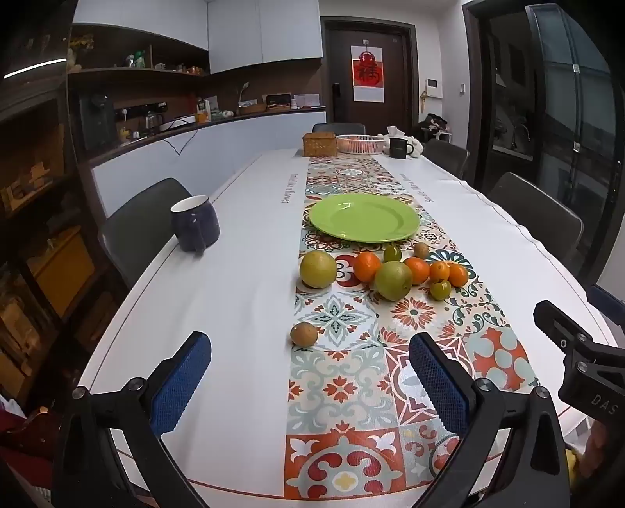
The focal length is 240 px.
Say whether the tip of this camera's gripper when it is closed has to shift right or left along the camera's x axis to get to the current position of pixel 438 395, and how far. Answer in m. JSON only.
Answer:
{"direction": "right", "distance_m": 0.050}

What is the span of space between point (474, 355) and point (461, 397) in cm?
21.2

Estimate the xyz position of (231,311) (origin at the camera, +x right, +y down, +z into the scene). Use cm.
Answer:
(-10.0, 5.9, 29.4)

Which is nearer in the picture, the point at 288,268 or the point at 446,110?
the point at 288,268

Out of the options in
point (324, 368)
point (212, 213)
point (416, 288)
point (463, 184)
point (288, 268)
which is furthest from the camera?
point (463, 184)

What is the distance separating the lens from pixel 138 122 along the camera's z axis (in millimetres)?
1118

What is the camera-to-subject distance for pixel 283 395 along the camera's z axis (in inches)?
7.96

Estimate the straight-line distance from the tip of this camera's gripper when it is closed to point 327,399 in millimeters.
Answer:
112

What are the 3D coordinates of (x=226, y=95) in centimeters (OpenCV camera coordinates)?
(-83.4, -170.3, 185.3)

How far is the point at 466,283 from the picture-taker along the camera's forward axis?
0.303 meters

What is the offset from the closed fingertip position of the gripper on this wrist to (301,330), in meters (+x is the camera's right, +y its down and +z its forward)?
(-0.008, 0.031, 0.109)

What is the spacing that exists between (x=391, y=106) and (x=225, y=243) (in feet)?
8.331

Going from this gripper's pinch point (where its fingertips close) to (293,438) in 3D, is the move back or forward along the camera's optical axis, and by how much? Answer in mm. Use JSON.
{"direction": "forward", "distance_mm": 37}

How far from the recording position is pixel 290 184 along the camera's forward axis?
2.288 feet

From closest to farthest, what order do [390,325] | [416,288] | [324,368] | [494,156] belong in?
[324,368]
[390,325]
[416,288]
[494,156]

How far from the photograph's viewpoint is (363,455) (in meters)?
0.149

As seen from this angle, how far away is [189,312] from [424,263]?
0.327m

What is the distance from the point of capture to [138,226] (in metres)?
0.441

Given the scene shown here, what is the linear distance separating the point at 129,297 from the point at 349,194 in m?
0.501

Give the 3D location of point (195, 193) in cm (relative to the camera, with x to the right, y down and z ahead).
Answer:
(-73.7, -46.6, 138.4)

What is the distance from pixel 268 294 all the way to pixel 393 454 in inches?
9.59

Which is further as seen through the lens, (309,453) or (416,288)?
(416,288)

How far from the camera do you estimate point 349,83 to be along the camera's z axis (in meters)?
1.935

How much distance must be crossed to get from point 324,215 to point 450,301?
0.952 feet

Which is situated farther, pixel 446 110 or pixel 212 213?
pixel 446 110

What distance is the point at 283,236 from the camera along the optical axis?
1.444 ft

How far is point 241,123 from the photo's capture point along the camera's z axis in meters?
1.814
